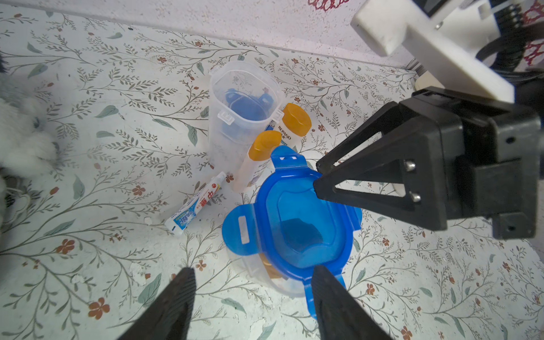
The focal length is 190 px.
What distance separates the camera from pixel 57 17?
33.8 cm

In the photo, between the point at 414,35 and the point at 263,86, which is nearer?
the point at 414,35

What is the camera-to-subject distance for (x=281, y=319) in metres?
0.24

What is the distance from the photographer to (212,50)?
0.41 metres

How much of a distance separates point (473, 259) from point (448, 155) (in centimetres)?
47.5

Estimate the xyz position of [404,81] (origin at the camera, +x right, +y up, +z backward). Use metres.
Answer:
(0.449, 0.252, -0.587)

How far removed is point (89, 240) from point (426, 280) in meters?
0.51

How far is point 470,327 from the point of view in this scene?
317 millimetres

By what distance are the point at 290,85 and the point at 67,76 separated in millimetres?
397

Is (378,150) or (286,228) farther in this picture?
(286,228)

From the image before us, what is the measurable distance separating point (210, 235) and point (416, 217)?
9.00 inches

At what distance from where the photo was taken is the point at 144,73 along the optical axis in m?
0.34

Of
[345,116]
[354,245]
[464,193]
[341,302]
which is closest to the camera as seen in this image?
[341,302]

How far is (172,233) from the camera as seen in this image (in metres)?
0.25

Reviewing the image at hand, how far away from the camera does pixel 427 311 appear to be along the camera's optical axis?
12.10 inches

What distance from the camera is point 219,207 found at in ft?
0.93

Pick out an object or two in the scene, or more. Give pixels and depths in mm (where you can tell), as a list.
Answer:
- toothpaste tube (197,203): 263 mm
- lidded clear jar (273,285)

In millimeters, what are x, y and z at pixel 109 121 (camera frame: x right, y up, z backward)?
(-226, 67, -289)
